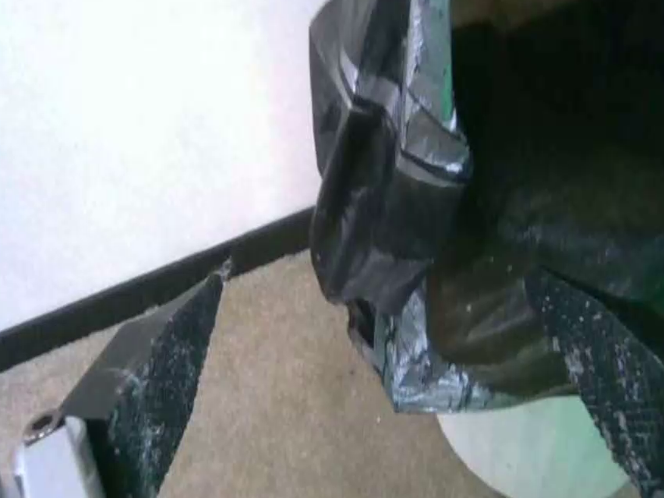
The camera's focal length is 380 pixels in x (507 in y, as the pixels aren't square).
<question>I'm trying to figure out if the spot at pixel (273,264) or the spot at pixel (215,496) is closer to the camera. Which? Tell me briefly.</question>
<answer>the spot at pixel (215,496)</answer>
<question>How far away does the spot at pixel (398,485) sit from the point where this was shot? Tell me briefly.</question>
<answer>39.8cm.</answer>
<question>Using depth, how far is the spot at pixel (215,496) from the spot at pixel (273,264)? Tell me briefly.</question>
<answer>approx 27.8cm</answer>
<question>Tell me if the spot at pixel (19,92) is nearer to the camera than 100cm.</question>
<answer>yes</answer>
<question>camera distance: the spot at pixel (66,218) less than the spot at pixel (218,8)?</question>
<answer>no</answer>
